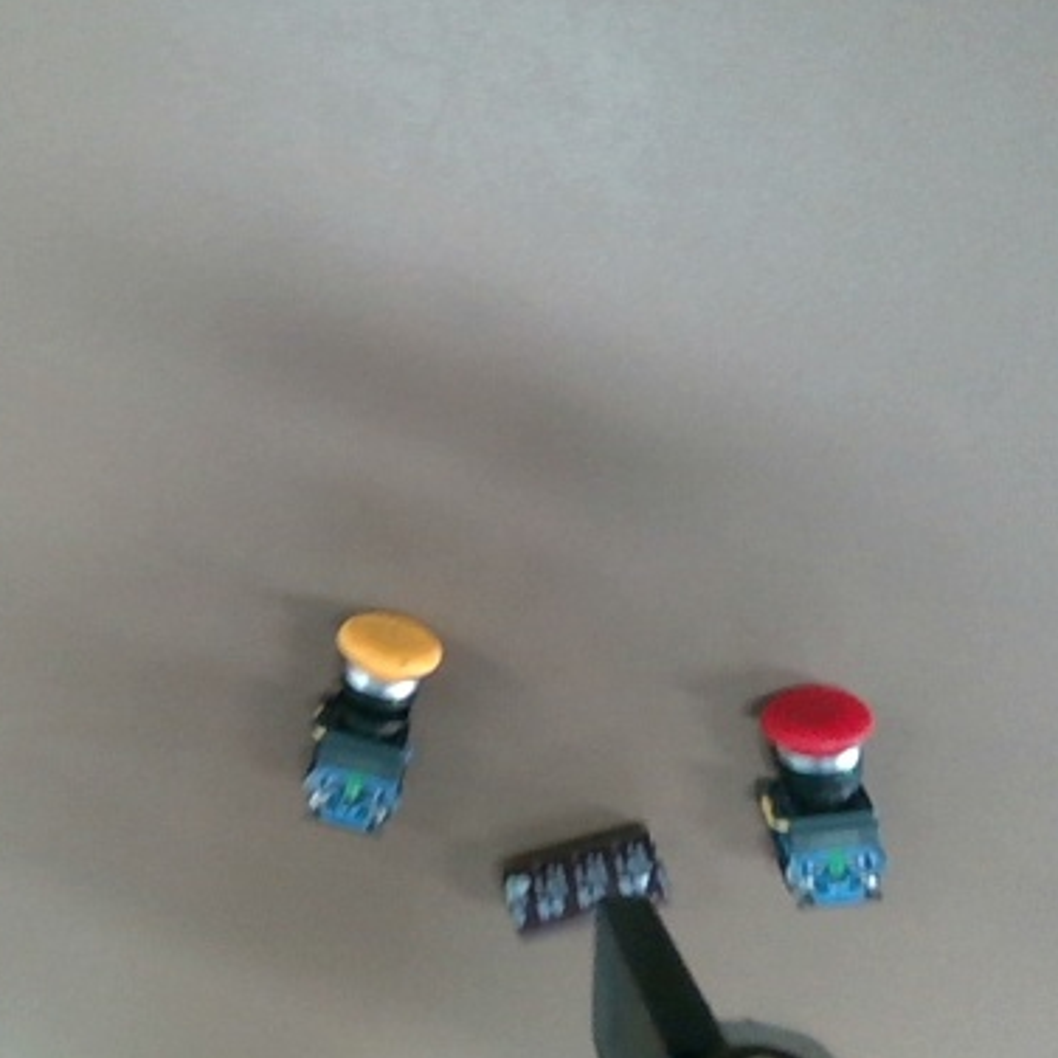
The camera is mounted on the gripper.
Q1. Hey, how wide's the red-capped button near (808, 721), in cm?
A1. Approximately 4.0 centimetres.

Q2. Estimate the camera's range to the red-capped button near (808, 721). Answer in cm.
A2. Approximately 40.5 centimetres.

